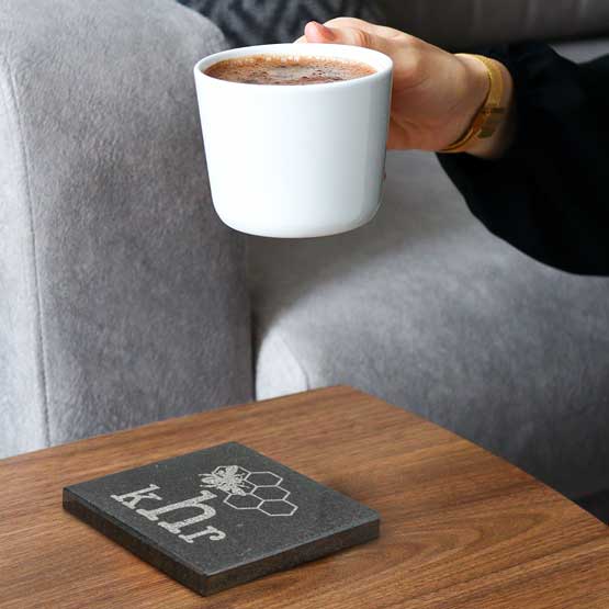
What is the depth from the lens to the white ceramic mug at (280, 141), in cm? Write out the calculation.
Edge pixels: (200, 122), (388, 122)
True span parallel to the image plane ≈ 8.7 cm
Span in pixels = 388 - 200 = 188 px
Focal length ≈ 2370 px
Distance = focal length · true span / span in pixels = 2370 · 8.7 / 188 = 109.7 cm
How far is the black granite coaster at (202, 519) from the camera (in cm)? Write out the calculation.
Edge pixels: (64, 490), (379, 531)
True span parallel to the image plane ≈ 15.0 cm
Span in pixels = √((379 - 64)² + (531 - 490)²) = 318 px
Distance = focal length · true span / span in pixels = 2370 · 15.0 / 318 = 111.8 cm
